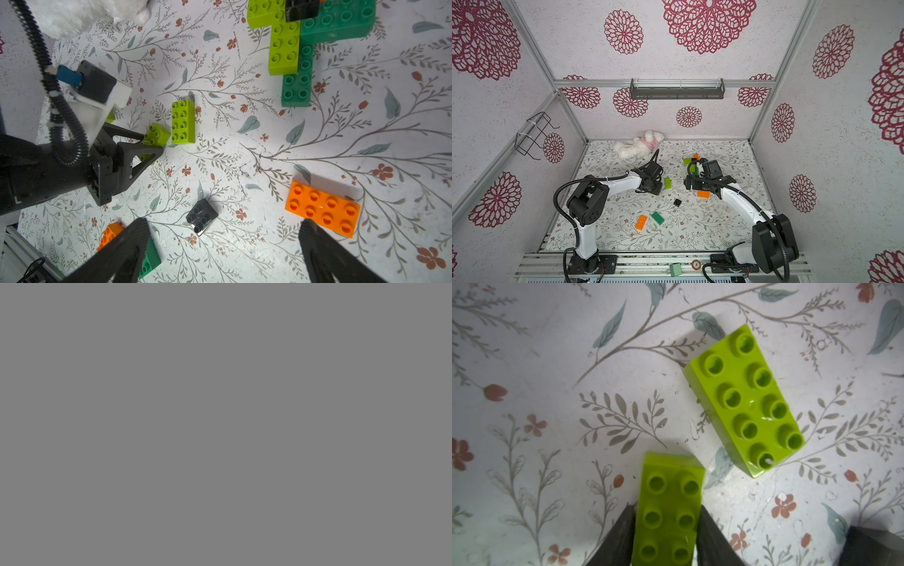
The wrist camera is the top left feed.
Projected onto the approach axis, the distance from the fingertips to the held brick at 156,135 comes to 0.180 metres.
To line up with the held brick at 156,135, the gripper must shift left.
